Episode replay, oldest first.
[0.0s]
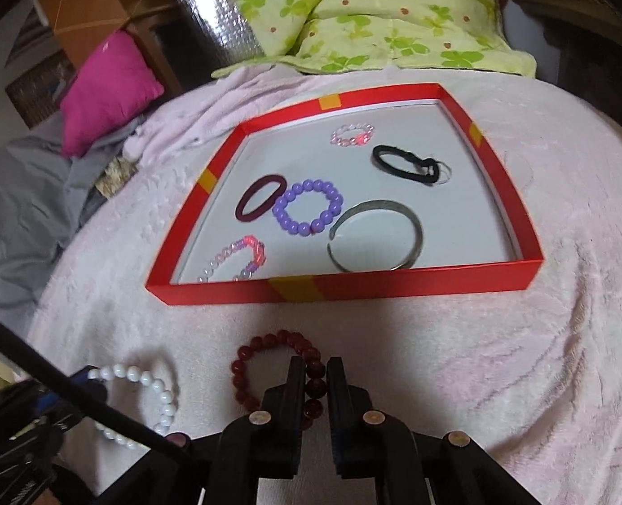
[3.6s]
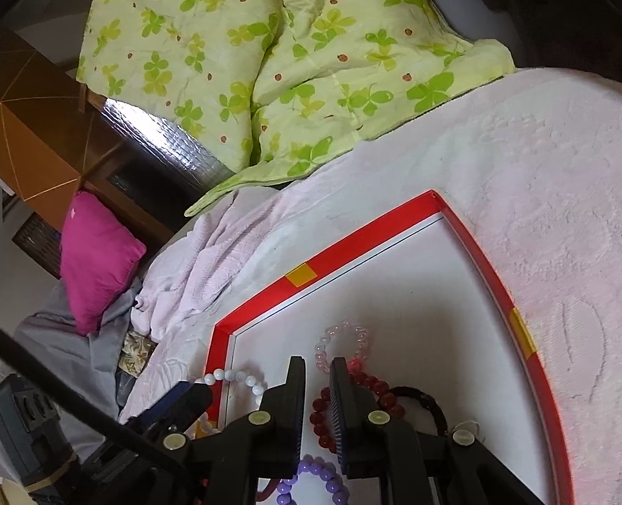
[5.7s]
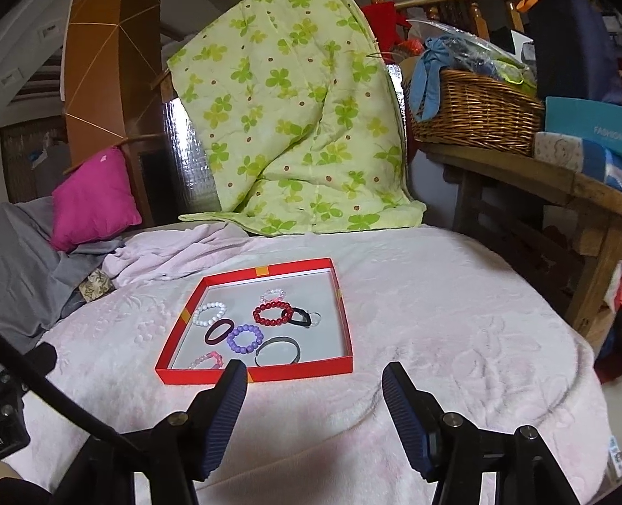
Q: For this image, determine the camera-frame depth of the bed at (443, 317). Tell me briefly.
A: 387 mm, roughly.
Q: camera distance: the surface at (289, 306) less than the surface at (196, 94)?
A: Yes
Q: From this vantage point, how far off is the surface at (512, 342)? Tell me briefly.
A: Maybe 308 mm.
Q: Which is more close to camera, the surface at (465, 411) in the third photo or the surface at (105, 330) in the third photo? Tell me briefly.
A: The surface at (465, 411) in the third photo is closer.
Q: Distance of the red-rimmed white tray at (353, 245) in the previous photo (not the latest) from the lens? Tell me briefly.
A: Depth: 228 mm.
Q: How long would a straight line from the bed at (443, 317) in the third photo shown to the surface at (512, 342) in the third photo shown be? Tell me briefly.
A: Just about 121 mm.
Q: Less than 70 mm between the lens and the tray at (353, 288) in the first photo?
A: No
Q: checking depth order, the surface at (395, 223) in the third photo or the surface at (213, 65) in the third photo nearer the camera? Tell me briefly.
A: The surface at (395, 223) in the third photo.
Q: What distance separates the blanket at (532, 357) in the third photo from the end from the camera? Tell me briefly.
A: About 101 mm.
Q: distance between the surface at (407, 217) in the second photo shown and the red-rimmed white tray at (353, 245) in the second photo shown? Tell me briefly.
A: Somewhere around 51 mm.
